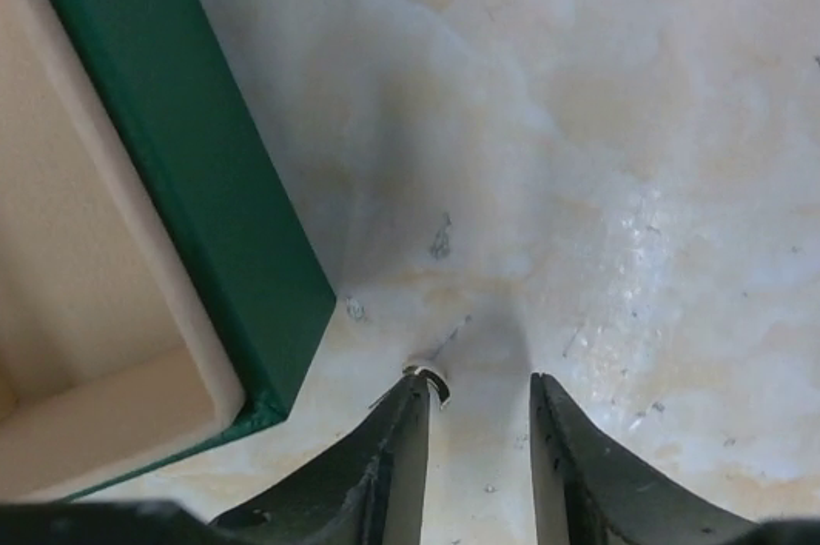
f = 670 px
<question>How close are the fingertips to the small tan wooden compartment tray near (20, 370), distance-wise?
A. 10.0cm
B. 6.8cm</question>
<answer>A</answer>
